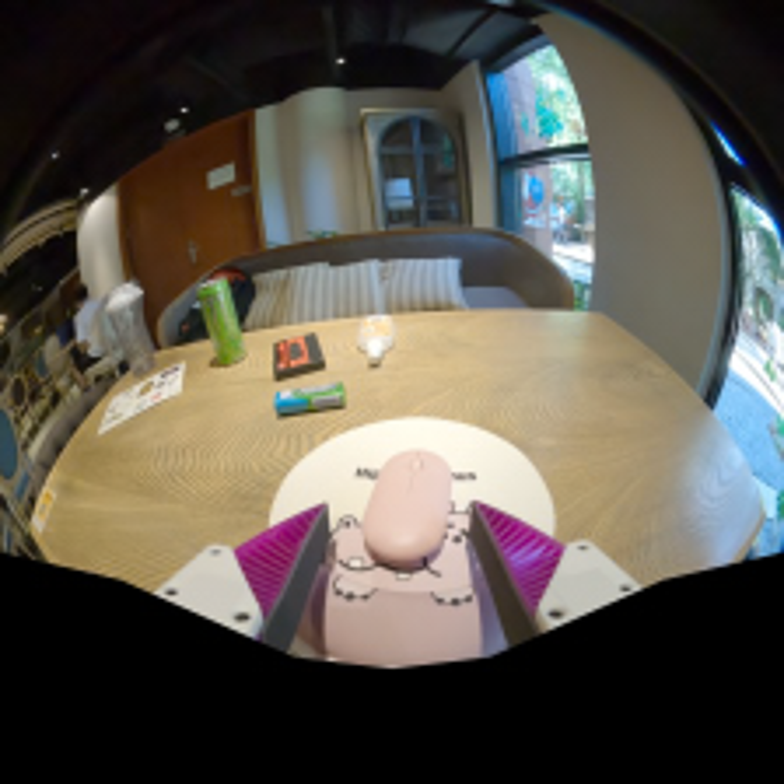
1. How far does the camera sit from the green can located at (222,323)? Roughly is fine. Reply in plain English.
It's roughly 45 centimetres from the lens.
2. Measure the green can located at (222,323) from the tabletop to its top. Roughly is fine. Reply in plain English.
It's 14 centimetres tall.
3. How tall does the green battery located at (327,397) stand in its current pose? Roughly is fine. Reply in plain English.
Its top is 2 centimetres up.
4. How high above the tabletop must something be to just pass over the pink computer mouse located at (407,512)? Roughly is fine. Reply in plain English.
Its top is 2 centimetres up.
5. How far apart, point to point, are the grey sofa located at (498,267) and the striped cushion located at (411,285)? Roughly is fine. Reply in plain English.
It's about 49 centimetres.
